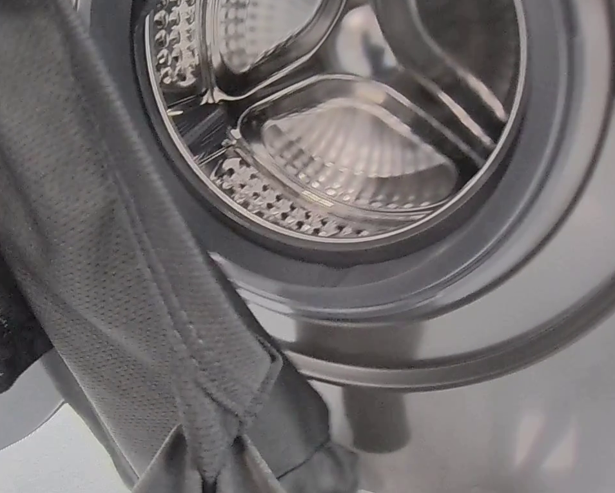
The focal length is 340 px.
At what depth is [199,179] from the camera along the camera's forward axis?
0.33 meters

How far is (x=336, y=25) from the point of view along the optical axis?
0.39m

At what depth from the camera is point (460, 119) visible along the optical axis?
0.41 metres

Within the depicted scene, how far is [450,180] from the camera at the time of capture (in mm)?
462

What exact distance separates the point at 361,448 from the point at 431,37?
1.505 feet

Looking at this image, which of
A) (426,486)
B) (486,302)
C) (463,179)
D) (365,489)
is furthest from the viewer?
(463,179)

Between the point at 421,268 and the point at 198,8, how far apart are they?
1.540 ft

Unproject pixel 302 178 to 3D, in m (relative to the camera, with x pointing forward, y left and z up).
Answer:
(0.536, 0.006, 0.107)

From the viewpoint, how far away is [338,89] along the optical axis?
450 millimetres

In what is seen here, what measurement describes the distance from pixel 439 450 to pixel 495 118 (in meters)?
0.37

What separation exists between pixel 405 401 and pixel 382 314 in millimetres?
86

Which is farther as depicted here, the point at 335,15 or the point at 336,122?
the point at 336,122

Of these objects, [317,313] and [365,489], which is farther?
[365,489]

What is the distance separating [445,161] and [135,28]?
40.0 centimetres

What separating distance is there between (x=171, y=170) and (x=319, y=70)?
265mm

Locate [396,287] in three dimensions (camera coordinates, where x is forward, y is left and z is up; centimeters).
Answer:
(21.6, -5.6, -2.5)

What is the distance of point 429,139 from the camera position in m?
0.44

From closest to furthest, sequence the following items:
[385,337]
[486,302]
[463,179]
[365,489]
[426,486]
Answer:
[486,302] → [385,337] → [426,486] → [365,489] → [463,179]

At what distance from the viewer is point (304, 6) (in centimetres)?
39.6

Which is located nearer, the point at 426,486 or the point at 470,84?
the point at 426,486

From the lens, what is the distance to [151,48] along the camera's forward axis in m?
0.28

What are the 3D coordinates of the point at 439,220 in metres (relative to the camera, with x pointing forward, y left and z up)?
(0.247, -0.096, 0.018)

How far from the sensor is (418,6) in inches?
13.87
